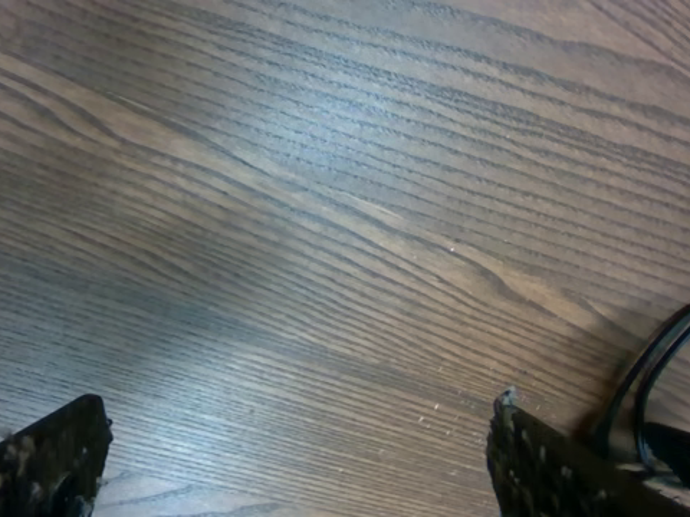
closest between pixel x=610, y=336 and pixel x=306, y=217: pixel x=306, y=217
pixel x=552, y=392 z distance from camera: 10.9 inches
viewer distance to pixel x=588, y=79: 9.0 inches
